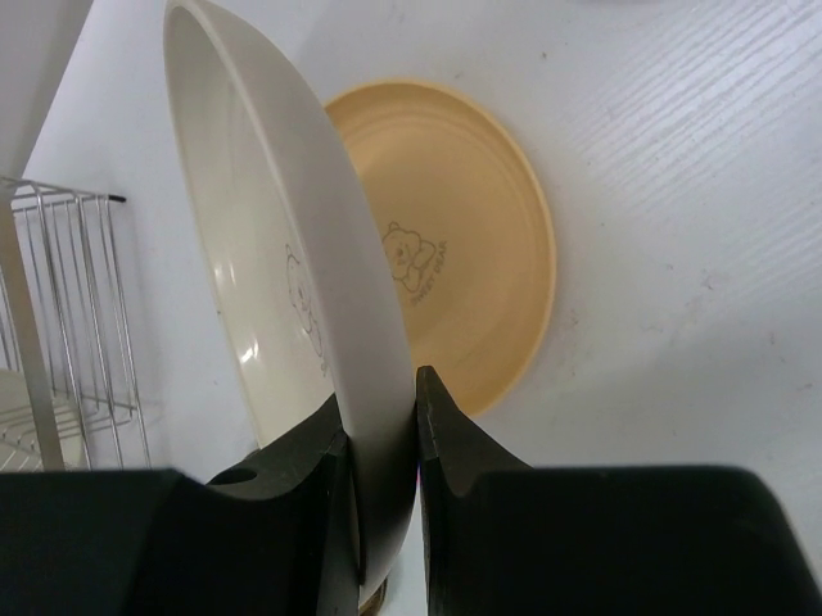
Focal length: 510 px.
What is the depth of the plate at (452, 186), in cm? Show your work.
Physical span ≈ 16.6 cm
Edges: (410, 82), (516, 383)
Apparent span = √((516 − 410)² + (383 − 82)²) = 319 px
Depth = focal length × physical span / apparent span = 510 × 16.6 / 319 = 26.5 cm
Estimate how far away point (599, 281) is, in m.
0.254
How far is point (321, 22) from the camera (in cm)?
31.4
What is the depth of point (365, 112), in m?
0.289
